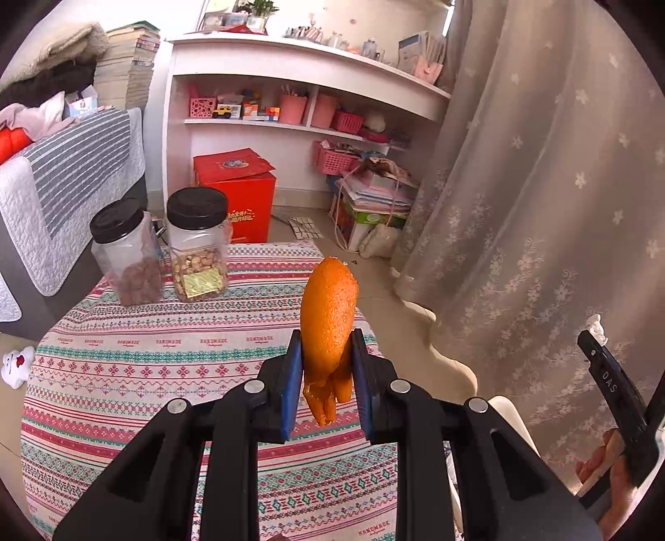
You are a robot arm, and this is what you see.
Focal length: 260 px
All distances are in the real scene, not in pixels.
From the spot at pixel (483, 280), how far is the spot at pixel (291, 209)?
around 97.5 centimetres
Estimate the camera's range to the spot at pixel (471, 167).
around 59.4 centimetres
Depth to the spot at pixel (336, 193), please.
around 114.7 centimetres
Give me the depth of the spot at pixel (488, 108).
around 48.3 centimetres
please estimate depth for the spot at pixel (483, 280)
around 56.8 centimetres
What's the distance between the spot at pixel (181, 204) and the spot at pixel (471, 167)?
around 70.6 centimetres
Depth reading at the spot at pixel (291, 209)?
around 127.1 centimetres
